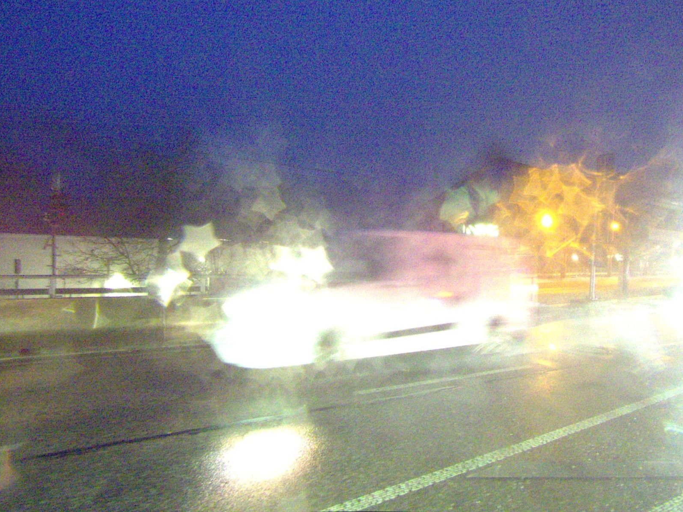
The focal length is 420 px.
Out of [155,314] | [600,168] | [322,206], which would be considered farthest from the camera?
[322,206]

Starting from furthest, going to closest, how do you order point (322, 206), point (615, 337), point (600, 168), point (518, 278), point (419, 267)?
point (322, 206) > point (600, 168) > point (615, 337) > point (518, 278) > point (419, 267)

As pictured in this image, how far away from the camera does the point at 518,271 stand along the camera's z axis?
22.3ft

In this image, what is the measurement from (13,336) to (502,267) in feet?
24.6

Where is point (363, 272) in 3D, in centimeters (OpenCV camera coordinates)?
(31, 21, 570)

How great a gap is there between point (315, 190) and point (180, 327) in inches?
983

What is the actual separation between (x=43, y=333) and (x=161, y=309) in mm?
1628

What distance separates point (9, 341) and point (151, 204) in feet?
72.2

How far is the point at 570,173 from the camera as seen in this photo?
2042 centimetres

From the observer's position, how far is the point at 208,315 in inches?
303

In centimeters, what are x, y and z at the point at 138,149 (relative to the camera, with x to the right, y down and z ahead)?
(-1302, -657, 2797)

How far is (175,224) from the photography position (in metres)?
33.3

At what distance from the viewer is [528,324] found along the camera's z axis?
6.93 m

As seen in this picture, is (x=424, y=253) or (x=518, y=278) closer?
(x=424, y=253)

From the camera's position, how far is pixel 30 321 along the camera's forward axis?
6.58 m

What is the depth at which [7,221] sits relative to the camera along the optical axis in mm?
37673

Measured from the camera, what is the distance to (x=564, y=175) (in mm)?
20630

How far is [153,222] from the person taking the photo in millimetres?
27697

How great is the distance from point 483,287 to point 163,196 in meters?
27.1

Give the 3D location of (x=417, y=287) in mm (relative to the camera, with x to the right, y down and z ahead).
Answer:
(1075, 434, 5875)

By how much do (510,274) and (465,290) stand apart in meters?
1.04

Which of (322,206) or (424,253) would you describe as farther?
(322,206)

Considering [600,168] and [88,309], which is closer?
[88,309]
